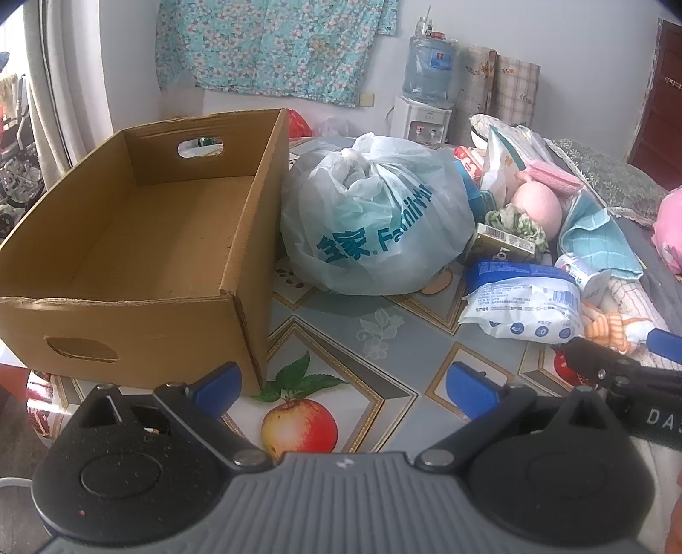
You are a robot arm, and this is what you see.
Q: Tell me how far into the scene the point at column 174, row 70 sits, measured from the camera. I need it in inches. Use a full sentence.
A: From where the picture was taken, the point at column 174, row 70 is about 53.3 inches away.
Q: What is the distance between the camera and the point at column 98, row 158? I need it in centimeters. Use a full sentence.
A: Measured from the camera, the point at column 98, row 158 is 33.0 centimeters away.
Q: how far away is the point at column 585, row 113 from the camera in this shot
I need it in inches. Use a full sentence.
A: Relative to the camera, the point at column 585, row 113 sits at a depth of 57.8 inches.
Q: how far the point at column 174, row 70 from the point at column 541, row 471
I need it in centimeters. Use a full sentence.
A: The direct distance between the point at column 174, row 70 and the point at column 541, row 471 works out to 215.9 centimeters.
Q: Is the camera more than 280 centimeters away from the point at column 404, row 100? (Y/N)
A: N
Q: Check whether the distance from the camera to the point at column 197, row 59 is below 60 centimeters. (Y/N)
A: N
